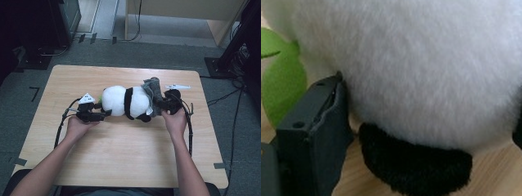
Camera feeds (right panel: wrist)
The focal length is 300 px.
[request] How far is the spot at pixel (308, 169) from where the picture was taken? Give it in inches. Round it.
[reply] 3 in
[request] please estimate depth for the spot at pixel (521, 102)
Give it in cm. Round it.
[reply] 9 cm
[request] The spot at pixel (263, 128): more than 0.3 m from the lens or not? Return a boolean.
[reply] False
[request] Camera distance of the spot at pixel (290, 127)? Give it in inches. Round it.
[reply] 3 in
